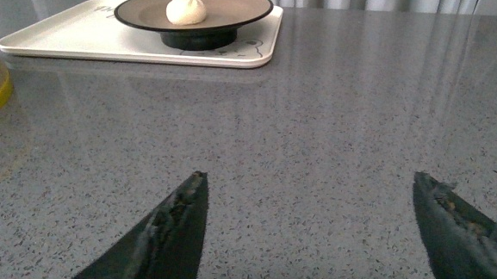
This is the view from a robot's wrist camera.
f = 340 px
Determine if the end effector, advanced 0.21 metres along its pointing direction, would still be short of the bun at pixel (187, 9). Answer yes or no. Yes
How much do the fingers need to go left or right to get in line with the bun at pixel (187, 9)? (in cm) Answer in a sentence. In the left-right direction, the bun at pixel (187, 9) is displaced from the claw by 13.8 centimetres to the left.
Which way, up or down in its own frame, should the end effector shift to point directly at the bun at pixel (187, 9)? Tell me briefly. Shift down.
